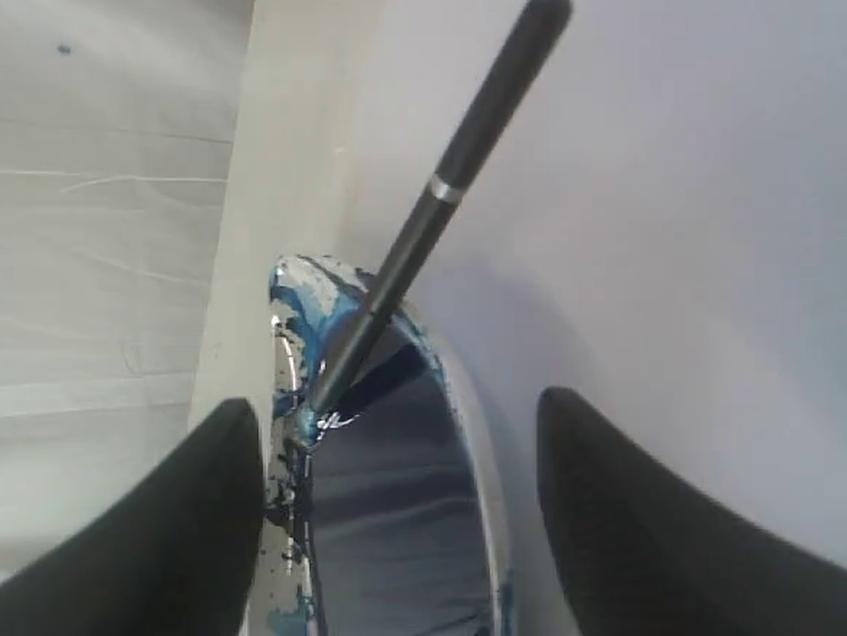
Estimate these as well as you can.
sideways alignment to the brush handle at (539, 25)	Right by 2.7 centimetres
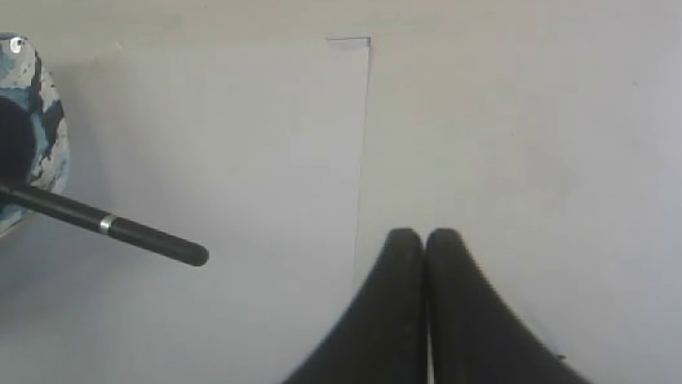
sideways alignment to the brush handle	Left by 17.8 centimetres
